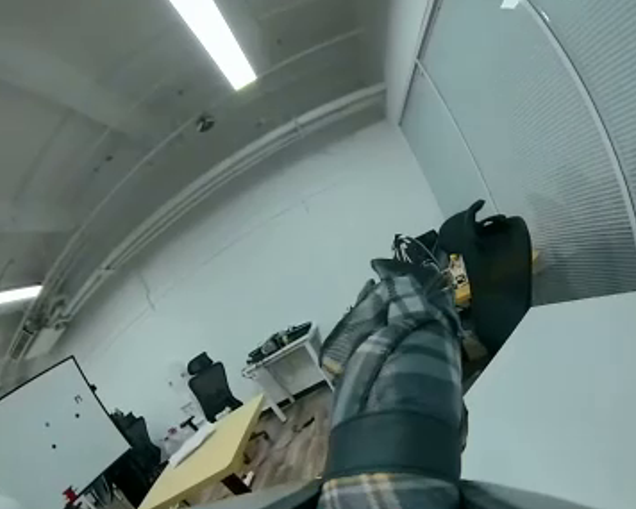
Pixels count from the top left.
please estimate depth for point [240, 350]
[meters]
Estimated at 3.22 metres.
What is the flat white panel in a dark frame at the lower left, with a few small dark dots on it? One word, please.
Whiteboard
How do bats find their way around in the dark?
Most bats make high-pitched calls and listen for the echoes, which is called echolocation.
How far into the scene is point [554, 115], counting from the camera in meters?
0.91 metres, roughly.
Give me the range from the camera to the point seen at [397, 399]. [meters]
Approximately 0.07 metres.
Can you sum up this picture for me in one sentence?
It is a tilted view of an office or workshop room with tables, black chairs and a whiteboard, with a plaid-covered shape in the foreground.
